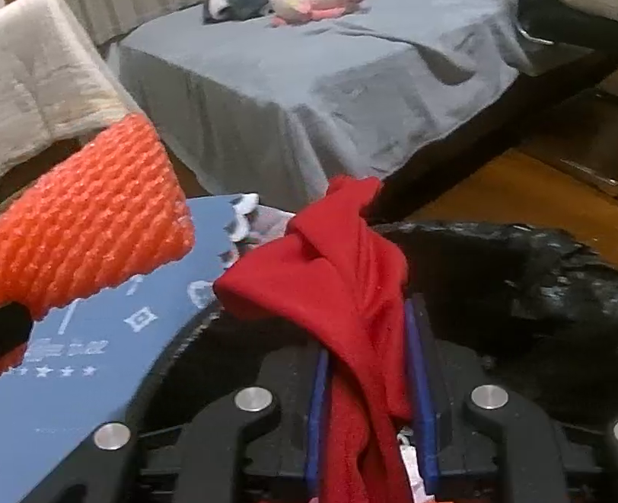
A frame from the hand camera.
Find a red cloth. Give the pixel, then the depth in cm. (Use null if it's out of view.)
x=361, y=357, 9.5 cm

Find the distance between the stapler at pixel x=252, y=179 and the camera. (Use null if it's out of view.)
null

